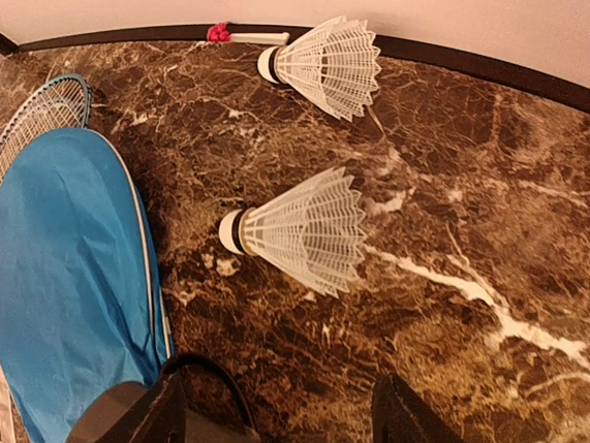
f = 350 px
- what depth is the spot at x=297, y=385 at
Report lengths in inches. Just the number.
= 7.4
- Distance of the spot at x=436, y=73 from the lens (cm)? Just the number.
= 20.8
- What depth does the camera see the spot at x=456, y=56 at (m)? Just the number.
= 0.226
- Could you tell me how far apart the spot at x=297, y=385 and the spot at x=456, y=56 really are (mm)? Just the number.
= 250
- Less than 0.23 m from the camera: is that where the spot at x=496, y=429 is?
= yes
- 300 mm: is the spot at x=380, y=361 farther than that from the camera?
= no
